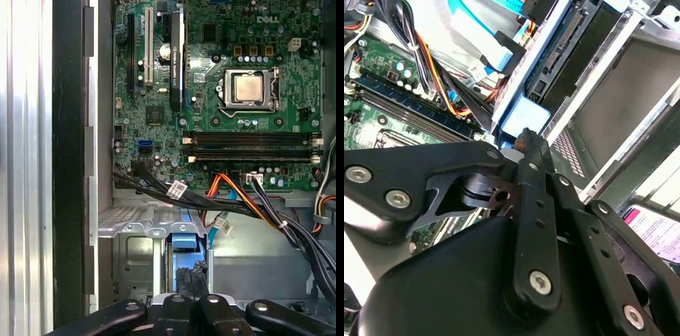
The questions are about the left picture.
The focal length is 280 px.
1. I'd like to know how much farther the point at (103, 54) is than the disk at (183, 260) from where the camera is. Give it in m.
The point at (103, 54) is more remote from the camera than the disk at (183, 260) by 0.11 metres.
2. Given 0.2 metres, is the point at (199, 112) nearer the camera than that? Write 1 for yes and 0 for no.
0
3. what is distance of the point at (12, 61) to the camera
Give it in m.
The depth of the point at (12, 61) is 0.35 metres.
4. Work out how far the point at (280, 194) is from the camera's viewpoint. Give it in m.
The point at (280, 194) has a depth from the camera of 0.34 metres.
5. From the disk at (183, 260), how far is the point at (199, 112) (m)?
A straight line from the disk at (183, 260) to the point at (199, 112) would be 0.19 metres long.
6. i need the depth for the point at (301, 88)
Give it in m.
The distance between the lens and the point at (301, 88) is 0.32 metres.
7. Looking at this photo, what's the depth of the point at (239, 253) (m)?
The distance from the camera to the point at (239, 253) is 0.34 metres.
